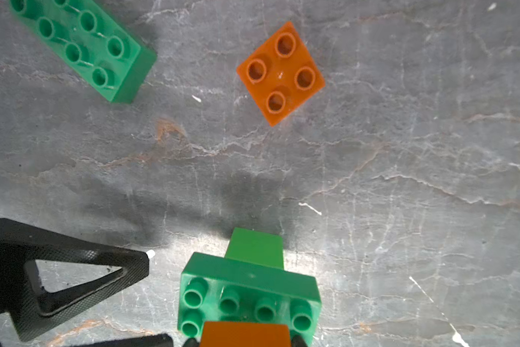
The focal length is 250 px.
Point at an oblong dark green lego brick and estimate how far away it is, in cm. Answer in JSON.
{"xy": [245, 291], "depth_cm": 11.3}
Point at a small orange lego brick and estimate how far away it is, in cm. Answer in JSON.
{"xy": [280, 75], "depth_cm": 12.1}
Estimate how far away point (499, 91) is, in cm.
12.8
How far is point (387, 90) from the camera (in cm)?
13.4
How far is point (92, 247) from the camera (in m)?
0.141
